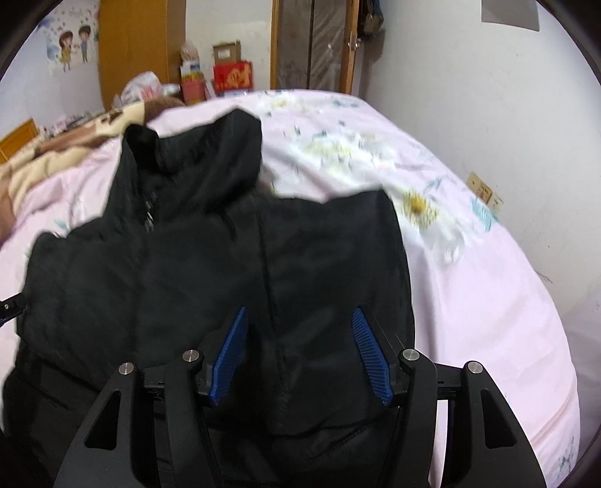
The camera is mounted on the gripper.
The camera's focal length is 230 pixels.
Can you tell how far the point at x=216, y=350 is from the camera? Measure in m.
0.080 metres
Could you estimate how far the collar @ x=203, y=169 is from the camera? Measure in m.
0.257 metres
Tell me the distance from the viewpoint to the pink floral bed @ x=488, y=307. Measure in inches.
6.5 inches
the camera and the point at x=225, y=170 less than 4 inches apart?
no
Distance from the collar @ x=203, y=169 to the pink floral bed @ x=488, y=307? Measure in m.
0.354 metres
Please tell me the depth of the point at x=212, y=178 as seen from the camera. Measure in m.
0.248 metres
